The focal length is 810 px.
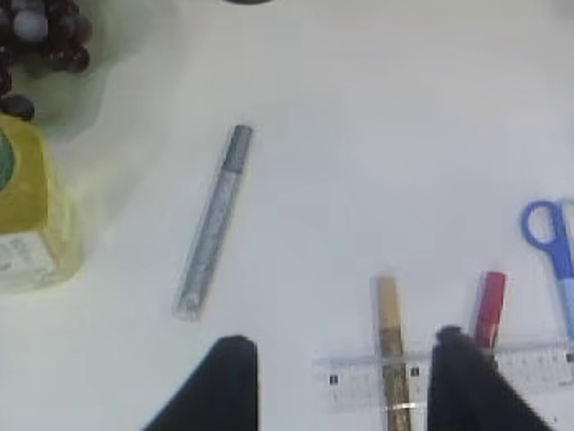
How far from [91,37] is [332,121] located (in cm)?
16.1

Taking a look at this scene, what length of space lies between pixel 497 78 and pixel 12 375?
14.42 inches

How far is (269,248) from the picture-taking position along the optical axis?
51.1cm

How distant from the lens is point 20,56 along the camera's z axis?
1.556 feet

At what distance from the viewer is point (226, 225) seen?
0.510 metres

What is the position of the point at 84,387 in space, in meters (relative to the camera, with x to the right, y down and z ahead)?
(-0.115, 0.097, 0.477)

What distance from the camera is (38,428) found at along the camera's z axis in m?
0.469

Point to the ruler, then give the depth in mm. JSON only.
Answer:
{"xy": [363, 380], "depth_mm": 492}

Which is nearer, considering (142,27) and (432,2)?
(142,27)

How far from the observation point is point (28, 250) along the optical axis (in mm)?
399

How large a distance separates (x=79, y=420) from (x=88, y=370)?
27 millimetres

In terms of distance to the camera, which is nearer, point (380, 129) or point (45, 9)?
point (45, 9)

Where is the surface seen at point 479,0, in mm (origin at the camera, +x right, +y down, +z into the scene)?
(140, -156, 578)

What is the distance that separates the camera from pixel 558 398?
0.506m

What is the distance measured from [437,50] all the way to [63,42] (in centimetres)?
25.2

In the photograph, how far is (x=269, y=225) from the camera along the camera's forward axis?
0.515m

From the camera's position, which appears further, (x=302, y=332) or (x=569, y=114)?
(x=569, y=114)

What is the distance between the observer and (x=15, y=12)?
0.460 metres
